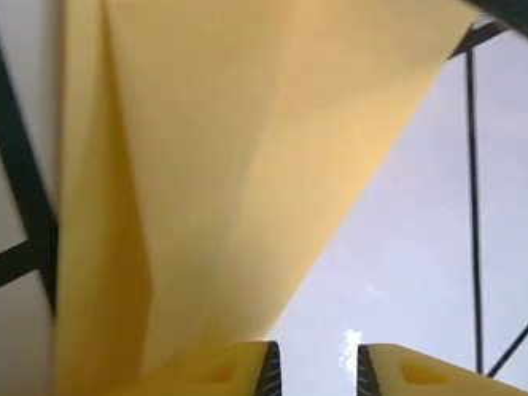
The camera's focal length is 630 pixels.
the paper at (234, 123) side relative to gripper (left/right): Left.
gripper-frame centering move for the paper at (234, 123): 0.5 in left and 1.3 in up.
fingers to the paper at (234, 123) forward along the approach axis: 0.7 in.
